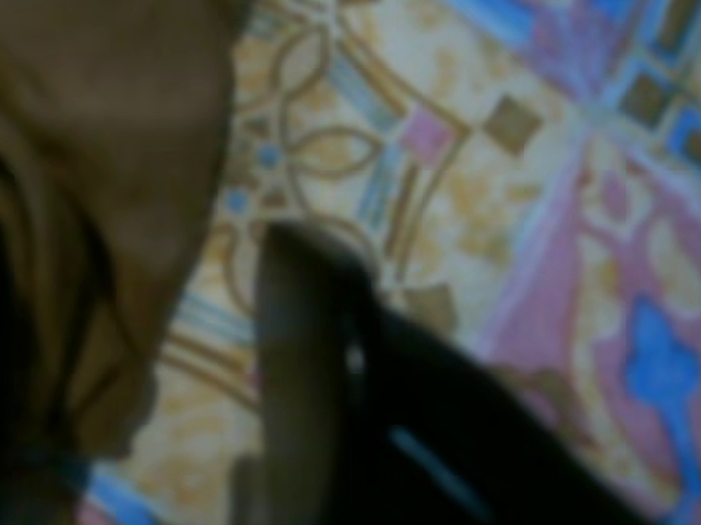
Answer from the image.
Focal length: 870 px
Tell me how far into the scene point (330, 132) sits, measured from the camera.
13.3 centimeters

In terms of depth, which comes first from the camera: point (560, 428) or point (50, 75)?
Point (50, 75)

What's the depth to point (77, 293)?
10.4 centimeters

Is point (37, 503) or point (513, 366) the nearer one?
Point (37, 503)

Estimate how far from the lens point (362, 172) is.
13.4 centimeters

